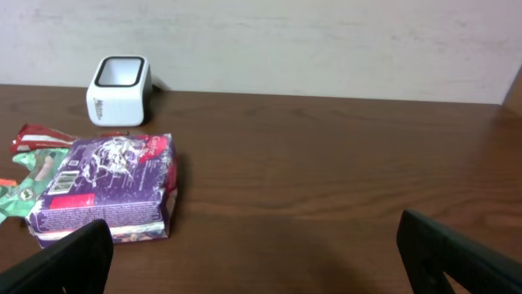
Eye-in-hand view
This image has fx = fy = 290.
Operator: gripper has to go right for the purple box @ <112, 185>? Reply YES or NO.
Robot: NO
Operator: how far in front of the tool tip is the purple box @ <112, 185>, along the approach
I need it in centimeters.
Robot: 15.3 cm
